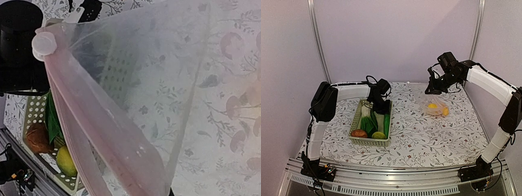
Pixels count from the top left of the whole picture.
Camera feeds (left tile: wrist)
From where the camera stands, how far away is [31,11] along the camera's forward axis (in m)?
0.199

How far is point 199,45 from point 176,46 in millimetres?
36

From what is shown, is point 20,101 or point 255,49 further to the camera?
point 20,101

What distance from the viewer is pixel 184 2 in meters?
0.308

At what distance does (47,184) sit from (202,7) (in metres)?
0.575

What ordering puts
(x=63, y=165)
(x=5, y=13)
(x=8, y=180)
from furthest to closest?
(x=8, y=180) > (x=63, y=165) > (x=5, y=13)

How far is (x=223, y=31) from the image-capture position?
10.62 inches

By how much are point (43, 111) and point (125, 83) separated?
25.2cm

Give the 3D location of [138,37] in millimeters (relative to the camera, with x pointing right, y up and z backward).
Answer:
(12, 101, -330)

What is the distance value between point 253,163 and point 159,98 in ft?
0.559

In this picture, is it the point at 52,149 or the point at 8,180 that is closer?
the point at 52,149

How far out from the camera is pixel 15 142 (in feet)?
2.065

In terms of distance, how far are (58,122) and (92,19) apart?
0.669 feet

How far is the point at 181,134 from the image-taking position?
0.968ft

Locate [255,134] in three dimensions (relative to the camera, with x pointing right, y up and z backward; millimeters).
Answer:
(170, -53, -239)

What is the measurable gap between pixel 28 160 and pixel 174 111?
50.9 centimetres

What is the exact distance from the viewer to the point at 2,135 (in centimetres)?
69.8

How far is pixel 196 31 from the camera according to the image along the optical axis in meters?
0.292

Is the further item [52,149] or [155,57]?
[52,149]

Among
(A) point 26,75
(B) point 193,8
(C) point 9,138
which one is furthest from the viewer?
(C) point 9,138

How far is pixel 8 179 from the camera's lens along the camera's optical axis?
0.540m

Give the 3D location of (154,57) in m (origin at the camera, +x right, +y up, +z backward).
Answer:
(0.038, 0.065, -0.318)

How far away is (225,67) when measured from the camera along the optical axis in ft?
0.883
